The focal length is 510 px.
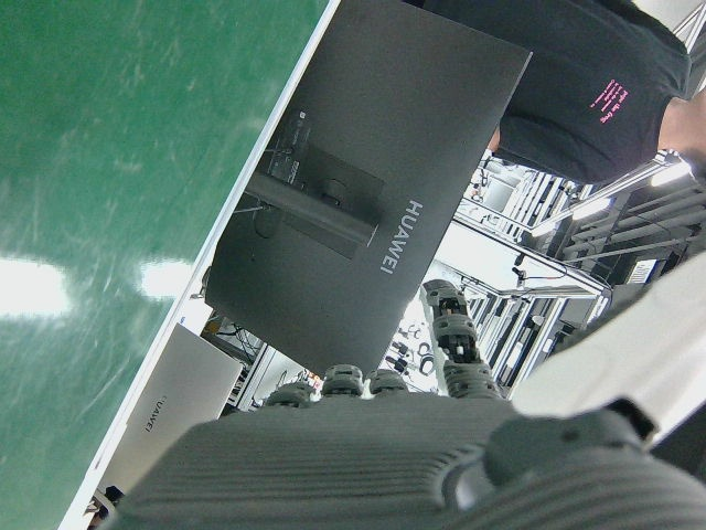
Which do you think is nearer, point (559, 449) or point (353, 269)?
point (559, 449)

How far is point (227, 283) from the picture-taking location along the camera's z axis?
809 millimetres

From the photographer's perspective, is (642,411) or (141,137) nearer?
(642,411)

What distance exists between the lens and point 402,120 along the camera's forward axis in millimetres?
651

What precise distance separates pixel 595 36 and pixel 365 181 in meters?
0.700

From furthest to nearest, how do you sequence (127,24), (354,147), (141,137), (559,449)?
1. (354,147)
2. (141,137)
3. (127,24)
4. (559,449)

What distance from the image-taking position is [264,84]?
0.286 metres

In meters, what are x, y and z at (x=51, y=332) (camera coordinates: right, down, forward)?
(-0.127, 0.027, 0.214)

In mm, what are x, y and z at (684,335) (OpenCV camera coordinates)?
(48, 10, 73)

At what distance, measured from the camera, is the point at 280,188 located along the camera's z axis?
2.079 ft

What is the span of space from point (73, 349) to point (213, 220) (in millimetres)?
110

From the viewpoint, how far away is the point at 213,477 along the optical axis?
0.078 m

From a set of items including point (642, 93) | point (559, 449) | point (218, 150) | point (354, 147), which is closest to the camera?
point (559, 449)

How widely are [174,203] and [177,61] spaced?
0.074 m

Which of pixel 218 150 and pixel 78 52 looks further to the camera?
pixel 218 150

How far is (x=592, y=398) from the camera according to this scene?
0.070m

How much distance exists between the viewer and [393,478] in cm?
7.5

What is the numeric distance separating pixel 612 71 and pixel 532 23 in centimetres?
19.6

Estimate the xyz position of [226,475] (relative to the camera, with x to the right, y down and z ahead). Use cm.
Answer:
(-2.0, 3.2, 7.8)

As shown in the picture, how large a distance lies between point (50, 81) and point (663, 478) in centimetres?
18.3

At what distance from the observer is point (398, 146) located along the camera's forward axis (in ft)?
2.161

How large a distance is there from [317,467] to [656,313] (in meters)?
0.057

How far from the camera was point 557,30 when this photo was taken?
1044mm
